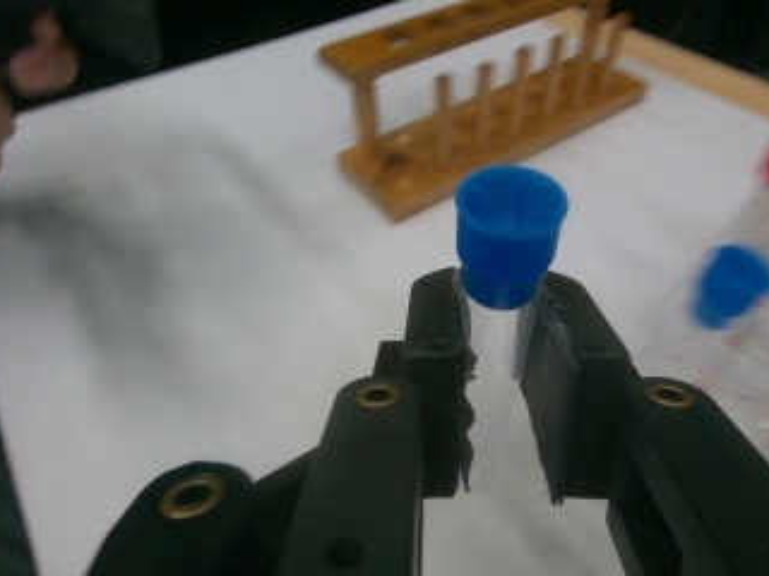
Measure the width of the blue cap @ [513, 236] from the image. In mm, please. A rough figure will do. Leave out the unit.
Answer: 12
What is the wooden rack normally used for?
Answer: Holding test tubes
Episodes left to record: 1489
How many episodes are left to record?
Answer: There are 1489 episodes left to record.
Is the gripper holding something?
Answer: Yes, the gripper is holding a clear tube.
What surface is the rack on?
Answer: A white tabletop
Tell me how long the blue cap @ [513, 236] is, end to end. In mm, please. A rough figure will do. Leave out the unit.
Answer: 19
